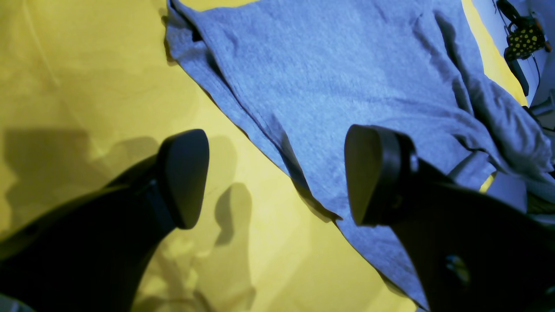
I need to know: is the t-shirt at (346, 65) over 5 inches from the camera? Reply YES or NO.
YES
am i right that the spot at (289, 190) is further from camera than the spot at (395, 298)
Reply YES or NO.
NO
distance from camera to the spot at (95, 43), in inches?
~6.4 inches
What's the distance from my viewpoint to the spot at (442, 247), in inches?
~2.5 inches
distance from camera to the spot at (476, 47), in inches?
~15.5 inches
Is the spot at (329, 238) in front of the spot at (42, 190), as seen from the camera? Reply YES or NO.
NO
